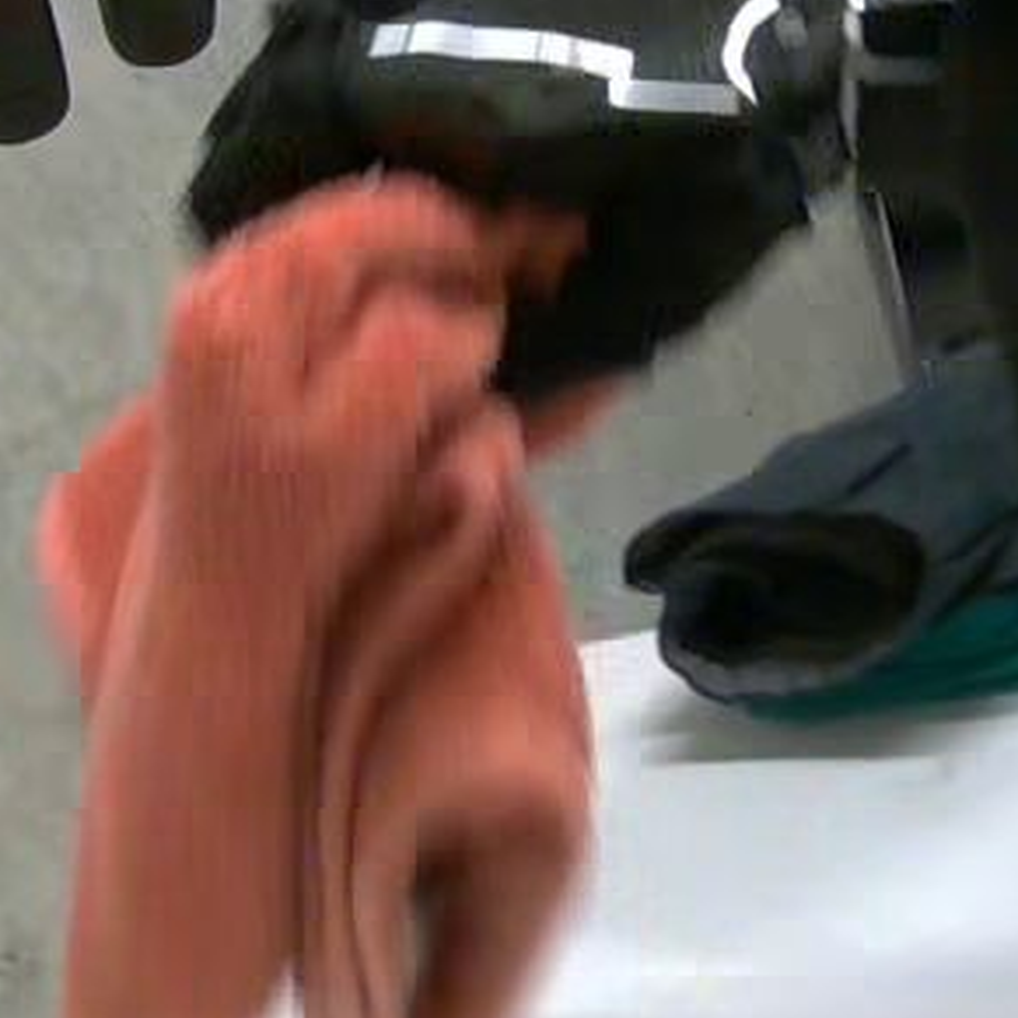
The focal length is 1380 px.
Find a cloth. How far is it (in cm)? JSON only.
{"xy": [872, 571], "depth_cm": 56.3}
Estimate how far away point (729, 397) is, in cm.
134.6
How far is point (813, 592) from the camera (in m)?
0.604
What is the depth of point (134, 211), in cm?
84.0
